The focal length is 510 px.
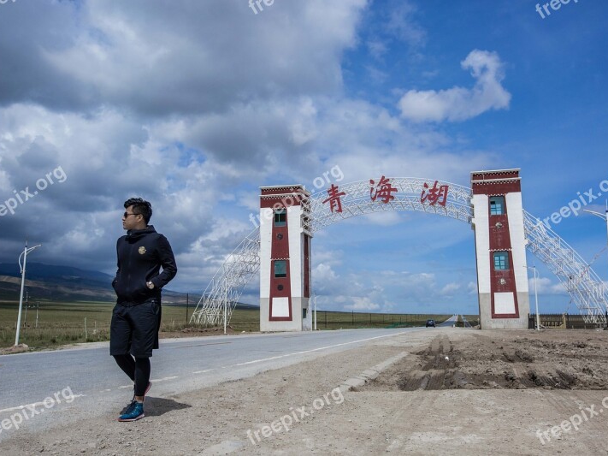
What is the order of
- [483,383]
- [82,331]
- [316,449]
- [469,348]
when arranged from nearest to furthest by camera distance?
[316,449] < [483,383] < [469,348] < [82,331]

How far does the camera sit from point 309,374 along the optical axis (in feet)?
32.6

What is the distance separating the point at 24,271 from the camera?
24.0m

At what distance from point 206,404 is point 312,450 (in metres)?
2.30

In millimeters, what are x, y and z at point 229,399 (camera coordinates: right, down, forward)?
(-1004, 2311, 6901)

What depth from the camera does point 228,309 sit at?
168 feet

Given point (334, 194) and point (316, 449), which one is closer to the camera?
point (316, 449)

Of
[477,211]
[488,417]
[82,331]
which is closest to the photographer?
[488,417]

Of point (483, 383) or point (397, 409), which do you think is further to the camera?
point (483, 383)

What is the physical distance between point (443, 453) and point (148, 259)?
3462 millimetres

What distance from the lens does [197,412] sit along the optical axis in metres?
5.92

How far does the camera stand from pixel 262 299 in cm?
5049

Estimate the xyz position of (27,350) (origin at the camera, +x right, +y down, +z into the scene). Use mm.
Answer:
(-10363, 4593, 19368)

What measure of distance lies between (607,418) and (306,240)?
48.1m

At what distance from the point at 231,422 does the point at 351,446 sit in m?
1.51

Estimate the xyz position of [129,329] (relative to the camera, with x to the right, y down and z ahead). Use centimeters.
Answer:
(-183, 107, 539)

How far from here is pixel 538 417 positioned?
18.9ft

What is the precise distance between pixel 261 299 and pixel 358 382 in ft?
138

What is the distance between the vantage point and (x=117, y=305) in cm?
543

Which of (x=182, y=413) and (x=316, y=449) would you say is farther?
(x=182, y=413)

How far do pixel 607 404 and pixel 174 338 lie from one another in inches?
1142

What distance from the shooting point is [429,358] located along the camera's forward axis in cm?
1407

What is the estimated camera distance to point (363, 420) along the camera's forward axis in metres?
5.88
